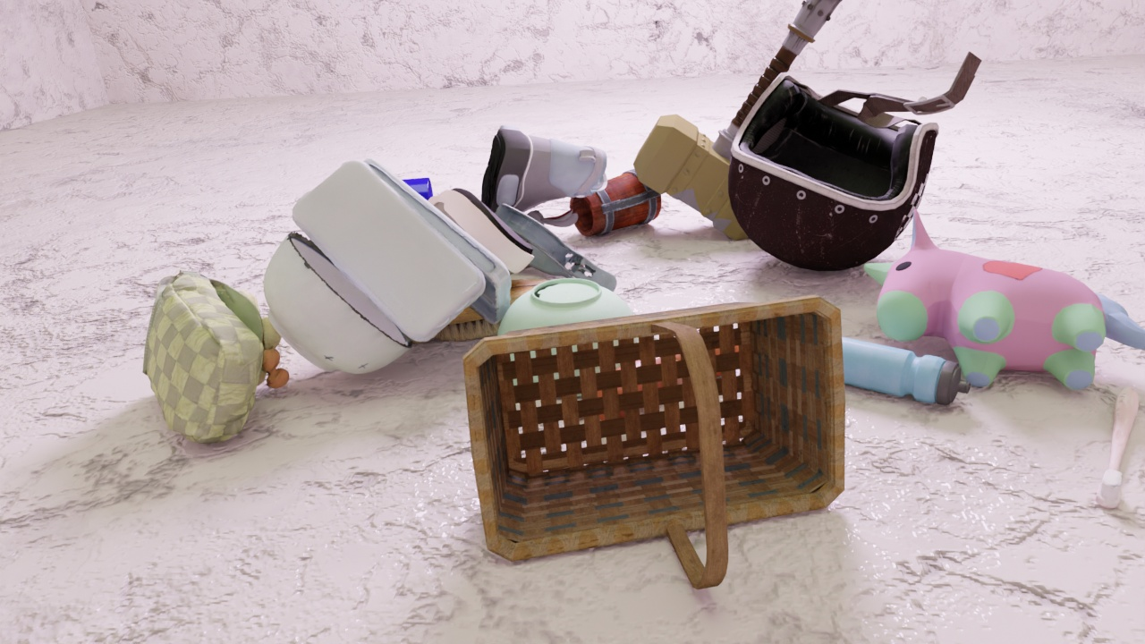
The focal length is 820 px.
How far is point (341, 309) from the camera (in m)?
0.736
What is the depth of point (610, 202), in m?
1.123
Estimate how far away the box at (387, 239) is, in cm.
81.1
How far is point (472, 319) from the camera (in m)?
0.857
